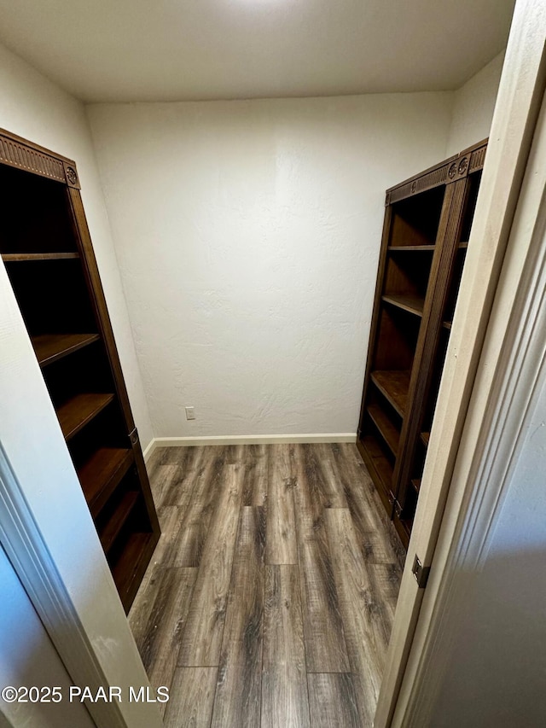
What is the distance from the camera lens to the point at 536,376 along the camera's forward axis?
1.35ft

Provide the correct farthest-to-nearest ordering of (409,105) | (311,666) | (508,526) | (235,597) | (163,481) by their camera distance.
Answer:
(163,481) > (409,105) > (235,597) > (311,666) > (508,526)

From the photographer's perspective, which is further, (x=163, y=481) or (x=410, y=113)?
(x=163, y=481)

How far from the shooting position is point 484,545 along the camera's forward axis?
528mm

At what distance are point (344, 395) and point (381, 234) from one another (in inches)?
48.3

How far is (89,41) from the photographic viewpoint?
118 centimetres

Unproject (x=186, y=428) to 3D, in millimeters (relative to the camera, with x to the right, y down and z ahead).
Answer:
(-751, 555, 2484)

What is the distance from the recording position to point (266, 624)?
129 centimetres

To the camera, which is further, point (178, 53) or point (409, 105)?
point (409, 105)

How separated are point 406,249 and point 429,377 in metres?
0.78

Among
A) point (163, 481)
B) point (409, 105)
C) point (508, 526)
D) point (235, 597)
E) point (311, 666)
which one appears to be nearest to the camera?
point (508, 526)

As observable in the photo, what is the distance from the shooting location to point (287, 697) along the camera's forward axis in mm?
1076

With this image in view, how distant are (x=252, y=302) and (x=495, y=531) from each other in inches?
72.4

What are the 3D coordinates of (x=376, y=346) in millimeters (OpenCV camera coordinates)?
(768, -126, 2123)

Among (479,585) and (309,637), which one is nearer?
(479,585)

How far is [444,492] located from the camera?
54 centimetres

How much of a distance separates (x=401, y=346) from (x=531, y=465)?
1.75 m

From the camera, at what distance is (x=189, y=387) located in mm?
2346

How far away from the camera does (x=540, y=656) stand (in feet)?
2.18

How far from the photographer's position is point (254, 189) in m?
1.85

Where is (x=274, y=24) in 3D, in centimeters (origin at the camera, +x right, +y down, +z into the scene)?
(1, -134, 113)

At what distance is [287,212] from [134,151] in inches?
39.8

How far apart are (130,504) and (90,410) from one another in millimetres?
619
